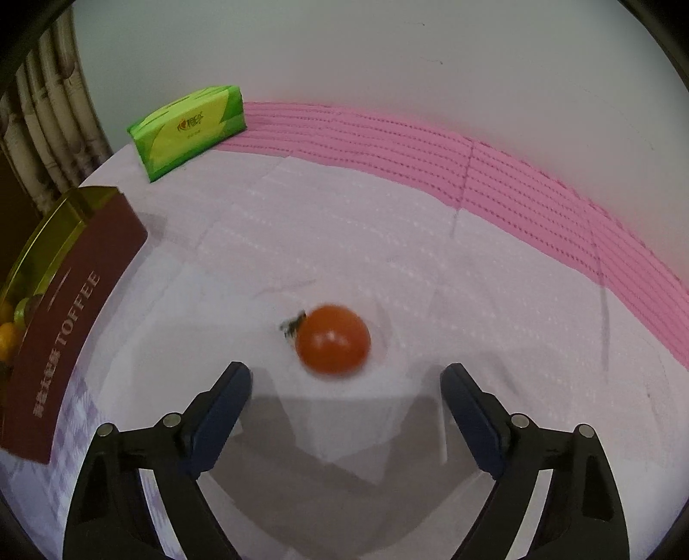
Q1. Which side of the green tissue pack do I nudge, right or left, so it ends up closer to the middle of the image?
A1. left

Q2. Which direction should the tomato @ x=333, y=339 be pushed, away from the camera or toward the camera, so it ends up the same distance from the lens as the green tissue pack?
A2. away from the camera

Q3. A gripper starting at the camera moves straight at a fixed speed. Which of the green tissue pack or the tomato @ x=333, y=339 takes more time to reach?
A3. the green tissue pack

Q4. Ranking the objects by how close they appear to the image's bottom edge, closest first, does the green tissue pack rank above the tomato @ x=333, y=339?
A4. no

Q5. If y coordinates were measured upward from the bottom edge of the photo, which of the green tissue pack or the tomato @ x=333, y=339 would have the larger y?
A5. the green tissue pack

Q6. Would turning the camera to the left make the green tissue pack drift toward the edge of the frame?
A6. no

